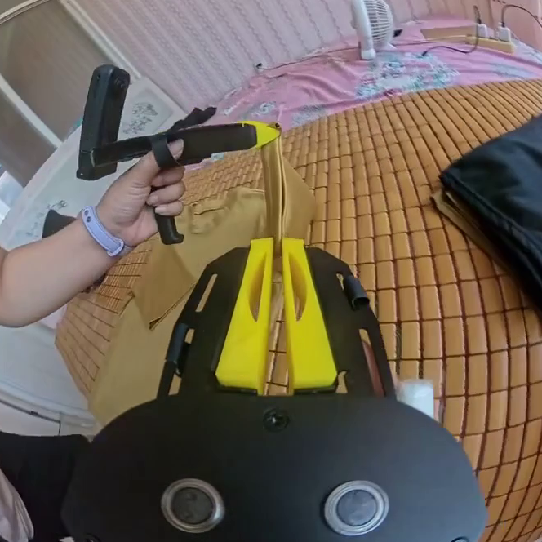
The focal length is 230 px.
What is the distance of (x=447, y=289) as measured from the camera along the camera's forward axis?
192 mm

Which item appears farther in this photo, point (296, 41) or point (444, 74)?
point (296, 41)

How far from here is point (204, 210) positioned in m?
0.524

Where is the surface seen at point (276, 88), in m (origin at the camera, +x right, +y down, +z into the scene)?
(0.018, -0.769, 0.775)

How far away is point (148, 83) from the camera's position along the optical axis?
49.01 inches

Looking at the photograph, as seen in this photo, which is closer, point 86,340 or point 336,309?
point 336,309

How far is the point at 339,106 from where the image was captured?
1.498 ft

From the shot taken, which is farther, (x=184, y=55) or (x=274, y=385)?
(x=184, y=55)

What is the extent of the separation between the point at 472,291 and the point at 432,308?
0.047 meters

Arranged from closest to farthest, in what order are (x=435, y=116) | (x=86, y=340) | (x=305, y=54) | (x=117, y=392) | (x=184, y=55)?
(x=435, y=116), (x=117, y=392), (x=86, y=340), (x=305, y=54), (x=184, y=55)

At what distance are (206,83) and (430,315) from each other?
189.2 cm

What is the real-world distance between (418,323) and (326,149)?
355mm

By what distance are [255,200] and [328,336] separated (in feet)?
1.299

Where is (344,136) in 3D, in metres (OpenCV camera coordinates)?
(0.146, -0.264, 0.390)

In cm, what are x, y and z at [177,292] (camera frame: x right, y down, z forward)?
(-18.1, 4.5, 42.6)

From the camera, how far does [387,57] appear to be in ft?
1.557

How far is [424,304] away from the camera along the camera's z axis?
0.659 feet

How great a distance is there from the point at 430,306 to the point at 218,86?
1.841 metres

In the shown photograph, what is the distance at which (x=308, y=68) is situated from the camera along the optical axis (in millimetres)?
733

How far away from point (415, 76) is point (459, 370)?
647 millimetres

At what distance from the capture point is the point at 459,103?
0.877 feet

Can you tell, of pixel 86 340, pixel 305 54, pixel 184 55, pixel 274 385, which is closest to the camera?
pixel 274 385

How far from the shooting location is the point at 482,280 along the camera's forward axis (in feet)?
0.569
